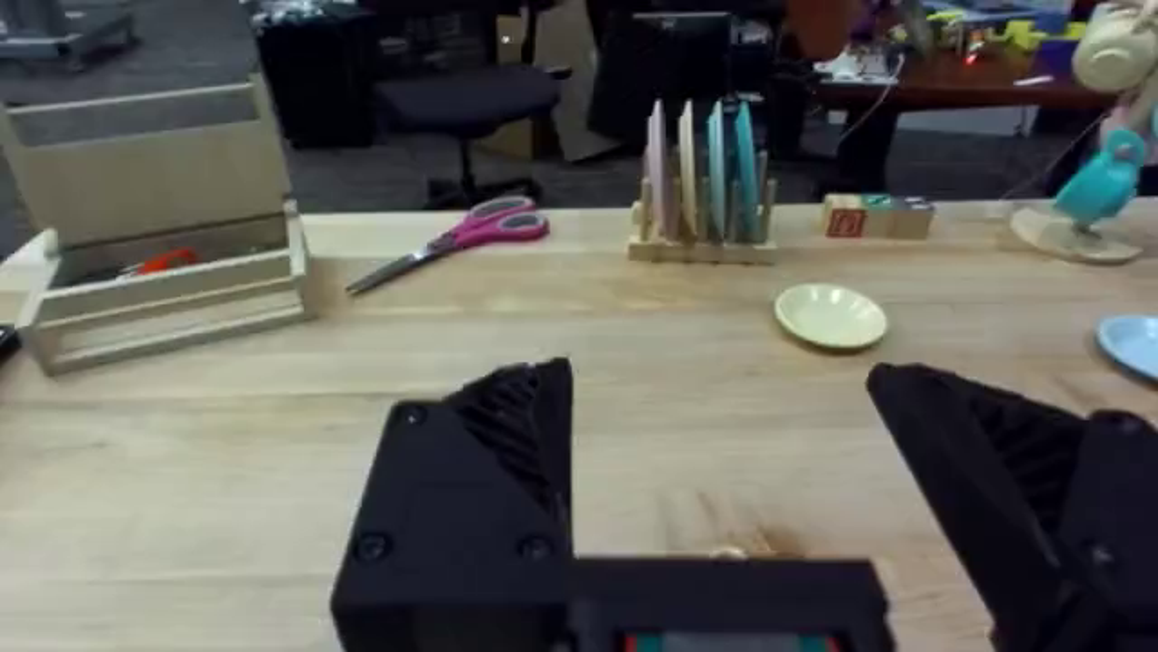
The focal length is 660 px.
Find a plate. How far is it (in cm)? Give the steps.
Pixel: (825, 314)
Edges: (776, 311), (887, 322)
Apparent size = √((887 - 776)² + (322 - 311)²) = 112 px
True size ≈ 8.0 cm
Depth = focal length × true size / apparent size = 660 × 8.0 / 112 = 47.1 cm
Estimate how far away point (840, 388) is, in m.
0.444
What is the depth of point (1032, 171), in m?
2.680
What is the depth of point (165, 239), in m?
0.542
